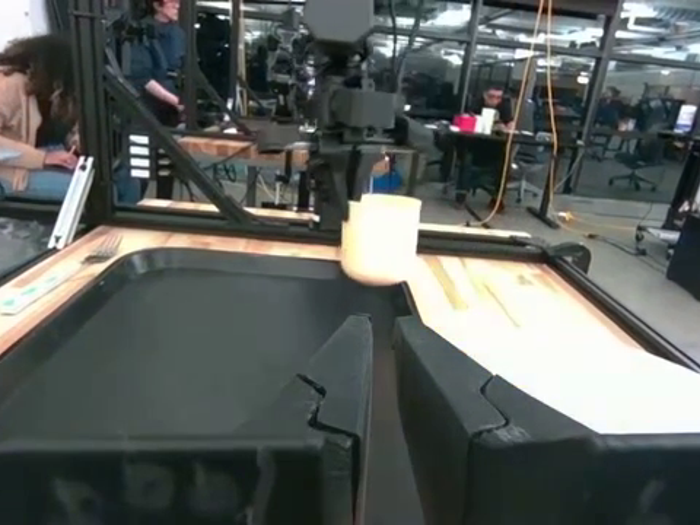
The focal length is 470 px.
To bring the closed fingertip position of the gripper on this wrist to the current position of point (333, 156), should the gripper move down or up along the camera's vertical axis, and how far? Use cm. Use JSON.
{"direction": "up", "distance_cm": 12.5}

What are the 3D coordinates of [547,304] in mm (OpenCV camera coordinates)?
(260, 55, 628)

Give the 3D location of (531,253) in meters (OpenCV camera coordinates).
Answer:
(0.298, -0.016, 0.784)

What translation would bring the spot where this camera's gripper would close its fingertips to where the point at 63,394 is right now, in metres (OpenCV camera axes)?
(-0.232, 0.084, 0.255)

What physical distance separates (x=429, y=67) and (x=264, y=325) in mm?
4174

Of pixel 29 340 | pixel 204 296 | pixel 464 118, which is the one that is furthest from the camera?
pixel 464 118

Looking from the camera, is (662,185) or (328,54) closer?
(328,54)

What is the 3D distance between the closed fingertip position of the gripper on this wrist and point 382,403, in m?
0.304

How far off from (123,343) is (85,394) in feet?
0.248

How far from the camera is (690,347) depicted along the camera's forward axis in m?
2.309

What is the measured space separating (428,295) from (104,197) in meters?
0.506

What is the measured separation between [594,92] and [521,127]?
83.6 centimetres

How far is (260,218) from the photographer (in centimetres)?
78.2

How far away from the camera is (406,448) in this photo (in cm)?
35.1

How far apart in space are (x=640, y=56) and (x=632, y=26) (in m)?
0.262

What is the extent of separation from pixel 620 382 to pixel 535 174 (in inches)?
176.55

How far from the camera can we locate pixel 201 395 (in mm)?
380

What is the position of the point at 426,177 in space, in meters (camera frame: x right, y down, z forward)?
(0.739, -0.826, 4.614)

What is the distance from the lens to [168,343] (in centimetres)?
44.5

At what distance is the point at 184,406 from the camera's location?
366mm

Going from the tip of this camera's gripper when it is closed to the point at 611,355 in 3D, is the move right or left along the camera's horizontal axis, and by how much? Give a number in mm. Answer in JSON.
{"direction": "right", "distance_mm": 273}

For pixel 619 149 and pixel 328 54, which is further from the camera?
pixel 619 149

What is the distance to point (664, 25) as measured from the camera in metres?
4.085

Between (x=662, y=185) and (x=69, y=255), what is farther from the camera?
(x=662, y=185)

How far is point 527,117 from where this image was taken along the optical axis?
160.69 inches

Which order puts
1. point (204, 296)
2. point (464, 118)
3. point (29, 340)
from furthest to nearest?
point (464, 118) → point (204, 296) → point (29, 340)

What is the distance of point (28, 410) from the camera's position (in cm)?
34.4
